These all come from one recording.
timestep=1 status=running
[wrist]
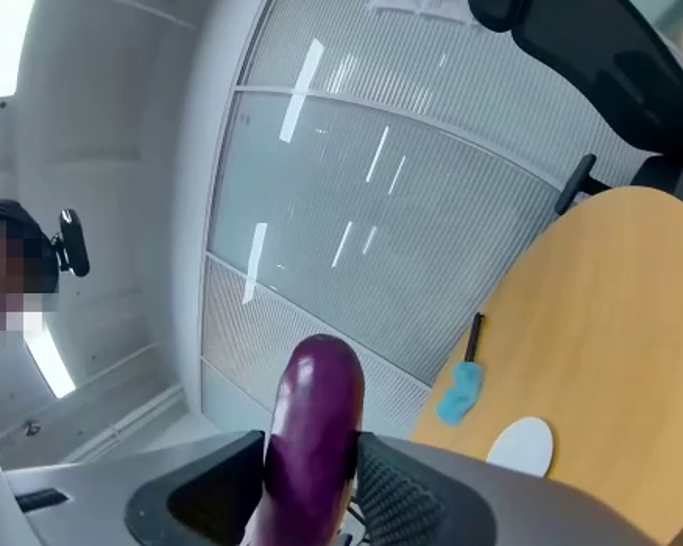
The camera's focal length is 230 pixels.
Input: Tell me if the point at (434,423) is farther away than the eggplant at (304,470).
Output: yes
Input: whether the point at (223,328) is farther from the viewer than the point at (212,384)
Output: no
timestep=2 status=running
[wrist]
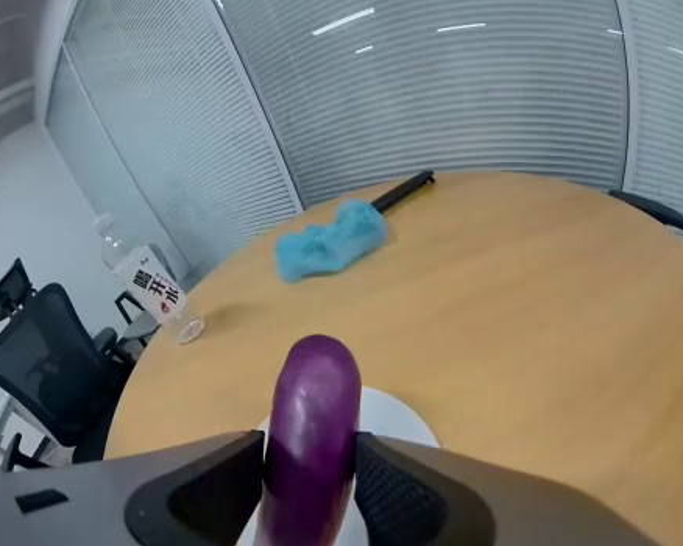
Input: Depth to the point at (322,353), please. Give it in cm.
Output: Looking through the camera, the point at (322,353) is about 10 centimeters away.
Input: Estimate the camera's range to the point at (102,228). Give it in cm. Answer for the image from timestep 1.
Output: The point at (102,228) has a depth from the camera of 169 centimeters.
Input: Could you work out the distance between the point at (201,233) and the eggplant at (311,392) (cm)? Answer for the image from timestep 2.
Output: Taking depth into account, the point at (201,233) and the eggplant at (311,392) are 145 centimeters apart.
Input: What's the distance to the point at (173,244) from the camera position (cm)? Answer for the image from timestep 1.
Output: The distance from the camera to the point at (173,244) is 176 centimeters.
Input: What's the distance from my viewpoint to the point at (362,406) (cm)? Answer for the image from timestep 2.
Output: The estimated depth of the point at (362,406) from the camera is 17 centimeters.
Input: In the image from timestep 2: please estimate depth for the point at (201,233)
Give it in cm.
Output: The depth at the point at (201,233) is 126 centimeters.
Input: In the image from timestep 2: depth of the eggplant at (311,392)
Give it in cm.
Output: Along the camera's viewing axis, the eggplant at (311,392) is 9 centimeters out.
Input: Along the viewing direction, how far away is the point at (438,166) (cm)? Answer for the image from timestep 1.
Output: Along the camera's viewing axis, the point at (438,166) is 96 centimeters out.
